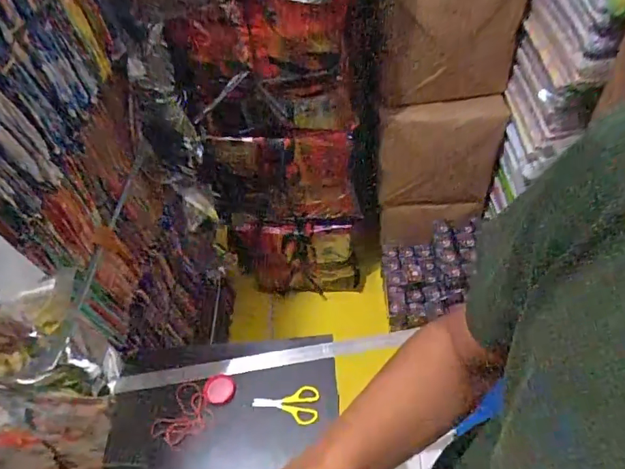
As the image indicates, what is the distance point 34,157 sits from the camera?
28.24 inches

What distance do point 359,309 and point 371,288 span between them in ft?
0.46

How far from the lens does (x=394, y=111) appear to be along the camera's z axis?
122.7 cm

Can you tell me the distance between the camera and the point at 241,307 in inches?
68.82

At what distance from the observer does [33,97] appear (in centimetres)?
72.6

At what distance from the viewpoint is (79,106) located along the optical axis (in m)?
0.85

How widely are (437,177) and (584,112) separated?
47.0cm

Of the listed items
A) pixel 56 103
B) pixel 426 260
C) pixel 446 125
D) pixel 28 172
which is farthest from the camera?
pixel 426 260

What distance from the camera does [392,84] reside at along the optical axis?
110.7 centimetres

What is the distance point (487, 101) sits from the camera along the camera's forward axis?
1.35 metres

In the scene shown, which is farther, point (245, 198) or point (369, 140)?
point (245, 198)

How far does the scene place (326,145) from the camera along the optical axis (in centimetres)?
120.1

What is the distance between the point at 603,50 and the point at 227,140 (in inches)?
34.79

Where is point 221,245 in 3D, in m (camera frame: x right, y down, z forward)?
(-0.295, 0.034, 1.516)

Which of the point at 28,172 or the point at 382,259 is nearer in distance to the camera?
the point at 28,172

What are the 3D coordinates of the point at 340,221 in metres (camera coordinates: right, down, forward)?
(0.091, -0.041, 1.503)

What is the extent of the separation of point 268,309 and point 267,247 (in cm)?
36.6

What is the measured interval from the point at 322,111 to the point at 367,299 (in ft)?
3.27

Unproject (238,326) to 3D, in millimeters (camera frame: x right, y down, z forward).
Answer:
(-287, 356, 1804)

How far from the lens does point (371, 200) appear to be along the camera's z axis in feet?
4.85

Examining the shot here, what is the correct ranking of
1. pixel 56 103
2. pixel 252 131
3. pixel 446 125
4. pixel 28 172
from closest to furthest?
1. pixel 28 172
2. pixel 56 103
3. pixel 252 131
4. pixel 446 125

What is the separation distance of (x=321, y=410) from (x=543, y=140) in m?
0.90

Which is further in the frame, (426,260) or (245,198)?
(426,260)
